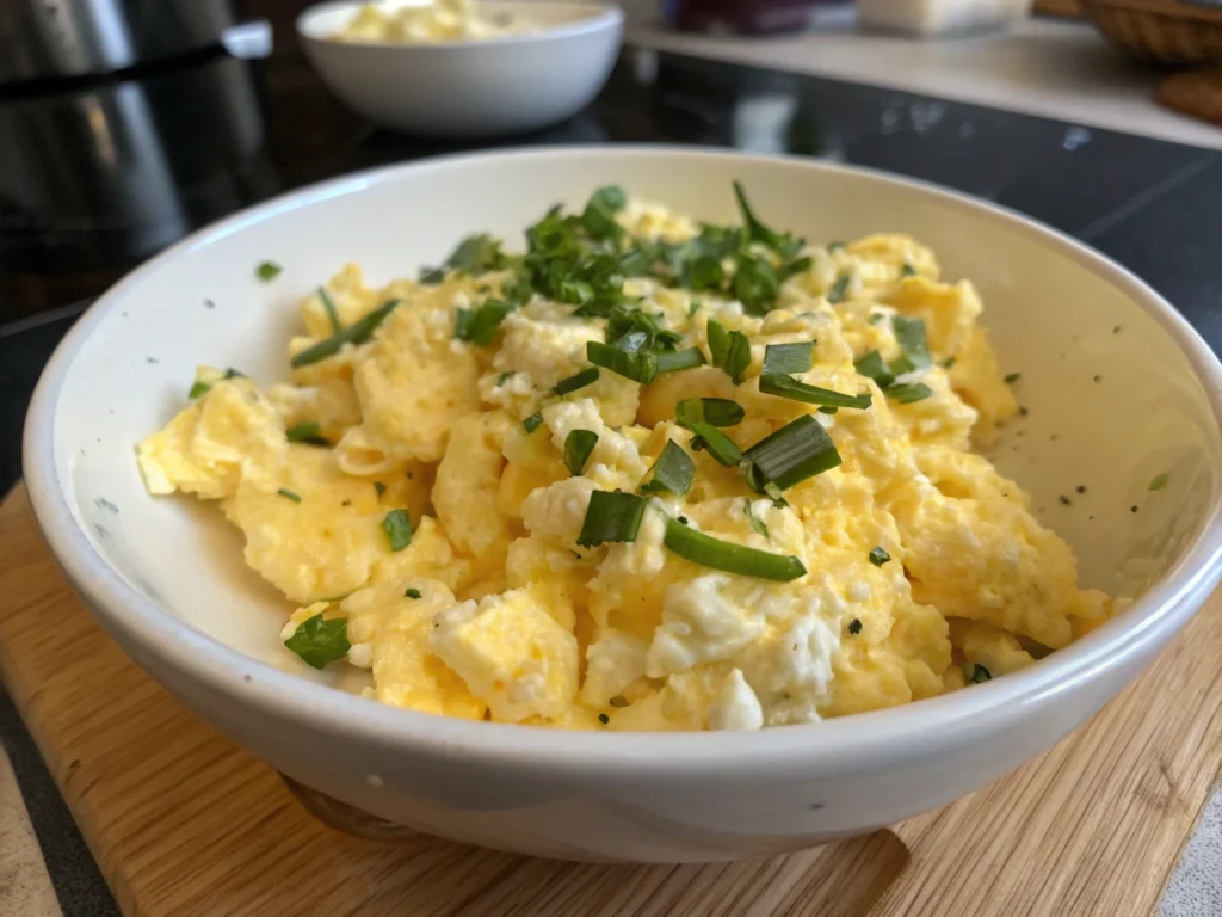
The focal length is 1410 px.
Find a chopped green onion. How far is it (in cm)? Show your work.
Location: (729, 555)
Edge pixels: (665, 536), (804, 574)
Span in pixels = √((804 − 665)² + (574 − 536)²) = 144 px
Physical span ≈ 1.8 cm
Distance from the camera = focal length × physical span ÷ span in pixels = 1410 × 1.8 ÷ 144 = 17.6 cm
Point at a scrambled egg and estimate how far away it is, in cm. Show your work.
Location: (548, 439)
Edge pixels: (144, 454), (1068, 549)
Span in pixels = √((1068 − 144)² + (549 − 454)²) = 929 px
Physical span ≈ 13.4 cm
Distance from the camera = focal length × physical span ÷ span in pixels = 1410 × 13.4 ÷ 929 = 20.3 cm
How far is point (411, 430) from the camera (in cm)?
22.1
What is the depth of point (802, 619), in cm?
17.9
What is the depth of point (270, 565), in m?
0.211
